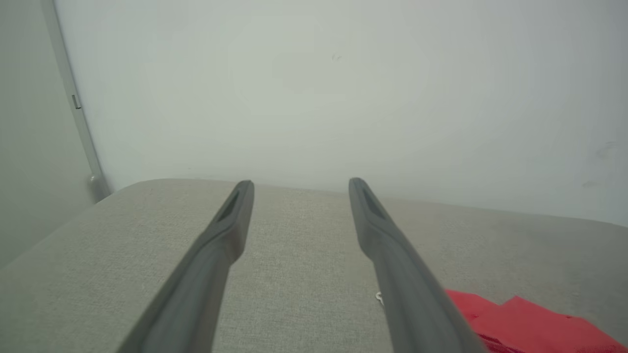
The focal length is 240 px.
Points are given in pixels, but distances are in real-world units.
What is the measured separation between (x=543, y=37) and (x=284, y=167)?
0.677 metres

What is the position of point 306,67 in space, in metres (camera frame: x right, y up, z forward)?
(-0.014, 0.232, 0.557)

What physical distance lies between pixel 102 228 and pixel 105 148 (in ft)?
1.536

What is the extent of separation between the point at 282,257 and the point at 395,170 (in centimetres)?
44.1

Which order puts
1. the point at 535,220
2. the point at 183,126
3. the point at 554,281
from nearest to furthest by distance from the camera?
the point at 554,281, the point at 535,220, the point at 183,126

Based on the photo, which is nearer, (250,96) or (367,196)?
(367,196)

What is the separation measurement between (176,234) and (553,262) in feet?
1.781

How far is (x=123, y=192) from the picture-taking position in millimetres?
446

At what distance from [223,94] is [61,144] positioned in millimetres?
444

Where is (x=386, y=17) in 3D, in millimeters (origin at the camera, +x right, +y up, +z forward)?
(157, 323, 511)

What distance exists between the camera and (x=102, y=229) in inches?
13.17

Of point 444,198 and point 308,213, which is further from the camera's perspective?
point 444,198

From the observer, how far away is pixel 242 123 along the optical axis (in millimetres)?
619

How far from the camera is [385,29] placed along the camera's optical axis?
519 mm

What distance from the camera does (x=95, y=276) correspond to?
259 millimetres

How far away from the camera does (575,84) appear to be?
1.777 ft

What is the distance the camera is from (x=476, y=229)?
0.400m

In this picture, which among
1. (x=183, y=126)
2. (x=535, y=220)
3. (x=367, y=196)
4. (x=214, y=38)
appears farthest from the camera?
(x=183, y=126)

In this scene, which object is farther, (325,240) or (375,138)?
(375,138)

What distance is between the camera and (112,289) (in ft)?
0.806

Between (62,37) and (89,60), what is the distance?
0.083m

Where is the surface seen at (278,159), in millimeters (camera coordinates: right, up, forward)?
(-94, 22, 652)

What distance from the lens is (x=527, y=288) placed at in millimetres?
286
